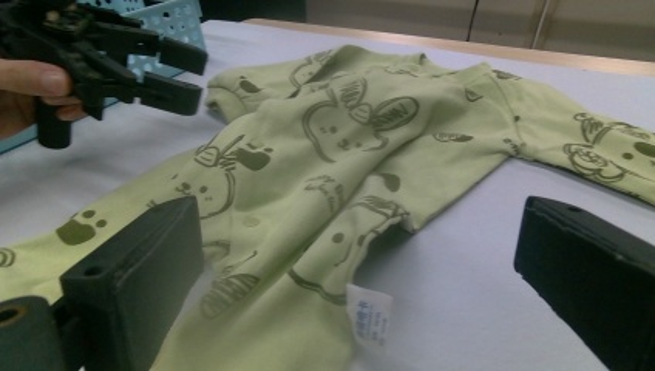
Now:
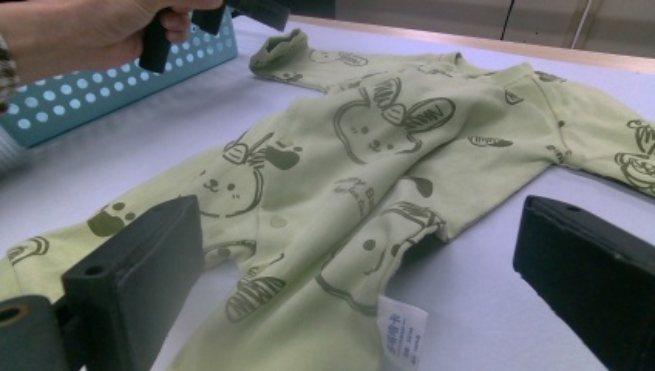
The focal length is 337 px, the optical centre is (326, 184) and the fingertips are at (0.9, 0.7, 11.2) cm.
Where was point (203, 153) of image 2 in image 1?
[172, 159]
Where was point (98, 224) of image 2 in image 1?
[67, 233]
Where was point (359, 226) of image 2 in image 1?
[330, 221]
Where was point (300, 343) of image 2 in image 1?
[275, 336]
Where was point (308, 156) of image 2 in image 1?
[278, 157]
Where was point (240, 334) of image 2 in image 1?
[216, 330]
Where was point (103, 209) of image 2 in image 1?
[72, 217]
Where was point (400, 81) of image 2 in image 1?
[366, 81]
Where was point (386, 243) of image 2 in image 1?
[353, 235]
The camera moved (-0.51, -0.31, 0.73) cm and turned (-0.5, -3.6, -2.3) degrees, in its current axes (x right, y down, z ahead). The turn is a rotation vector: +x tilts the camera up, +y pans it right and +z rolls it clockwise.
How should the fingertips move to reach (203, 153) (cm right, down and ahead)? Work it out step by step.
Same point in image 1: (172, 159)
Lens distortion: small
With the camera's turn undone = (172, 159) rotated by (0.5, 3.6, 2.3) degrees = (198, 151)
Shift in x = 198 - 203 = -5 px, too small to triangulate
Estimated depth ≈ 26.8 cm
Right of the camera = (x - centre x) · depth / focal length = (203 - 326) · 26.8 / 337 = -9.8 cm
Down from the camera = (y - centre y) · depth / focal length = (153 - 184) · 26.8 / 337 = -2.5 cm
From the fingertips = (right, down, depth) - fingertips = (-9.8, -2.5, 26.8) - (0.9, 0.7, 11.2) = (-10.7, -3.2, 15.6) cm
Is that point where the fingertips would close? no
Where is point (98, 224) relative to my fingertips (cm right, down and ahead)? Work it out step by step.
Same point in image 1: (67, 233)
Lens distortion: small
With the camera's turn undone = (67, 233) rotated by (0.5, 3.6, 2.3) degrees = (98, 218)
Shift in y = 218 - 224 = -6 px, too small to triangulate
Estimated depth ≈ 21.7 cm
Right of the camera ≈ -14.9 cm
Down from the camera ≈ 2.6 cm
From the fingertips = (right, down, depth) - fingertips = (-14.9, 2.6, 21.7) - (0.9, 0.7, 11.2) = (-15.8, 1.9, 10.5) cm
Is that point where the fingertips would close? no
